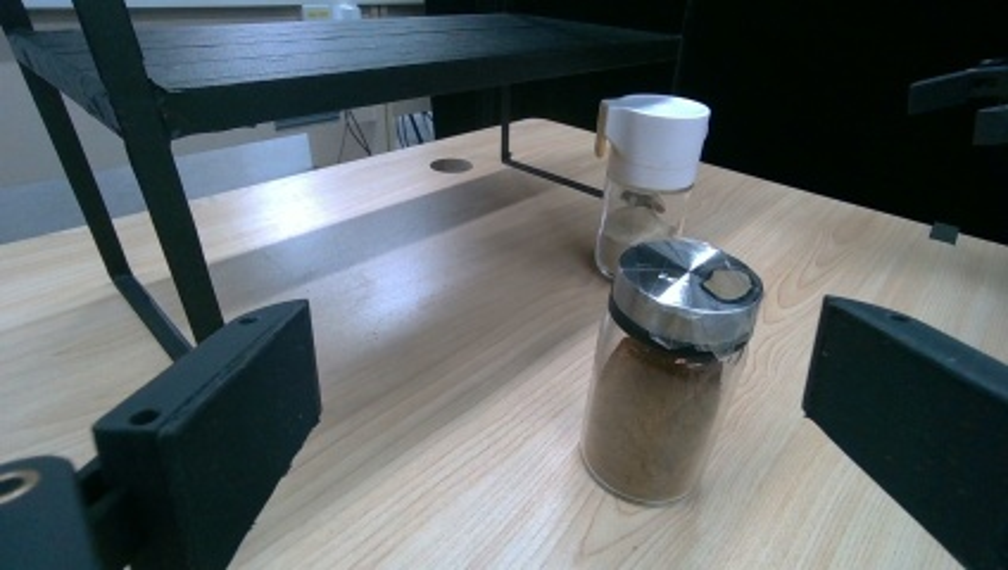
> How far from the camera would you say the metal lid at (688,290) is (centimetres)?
22.3 centimetres
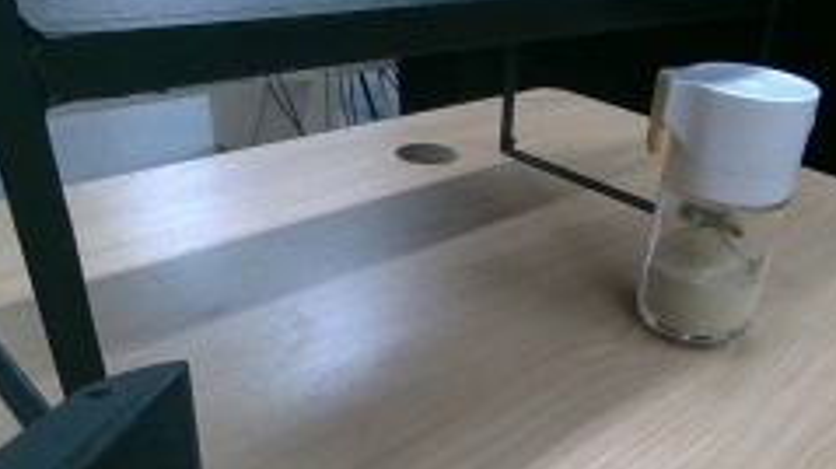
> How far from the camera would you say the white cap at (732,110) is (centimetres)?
37.8 centimetres
